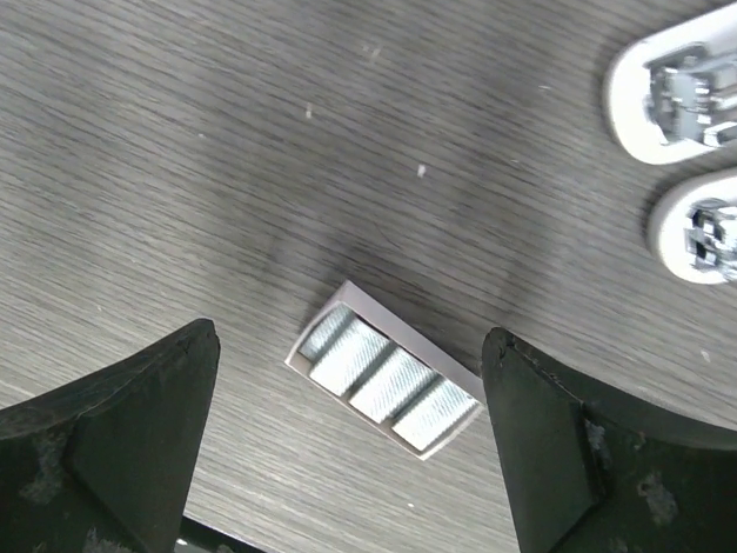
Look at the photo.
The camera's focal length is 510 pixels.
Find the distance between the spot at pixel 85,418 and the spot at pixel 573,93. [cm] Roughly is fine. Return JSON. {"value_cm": 13}
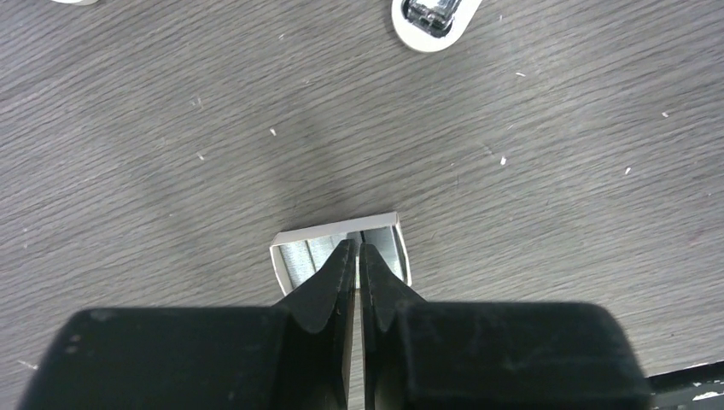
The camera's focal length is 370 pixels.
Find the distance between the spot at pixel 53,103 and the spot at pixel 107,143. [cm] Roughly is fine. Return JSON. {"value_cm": 3}
